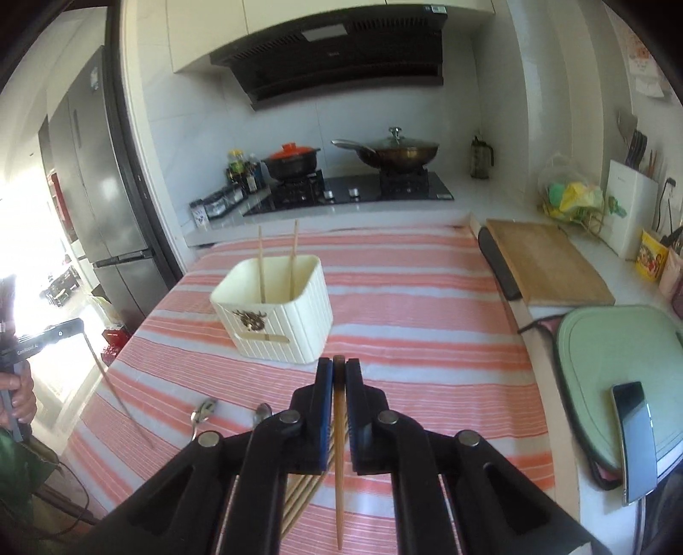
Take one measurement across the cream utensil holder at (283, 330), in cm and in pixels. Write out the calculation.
Physical size ≈ 17.8 cm
Opposite edges: (268, 257), (274, 360)
Apparent size = sqrt((274 - 268)^2 + (360 - 257)^2) = 103 px
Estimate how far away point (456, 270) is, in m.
0.532
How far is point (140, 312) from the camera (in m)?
1.249
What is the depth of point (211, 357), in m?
0.442
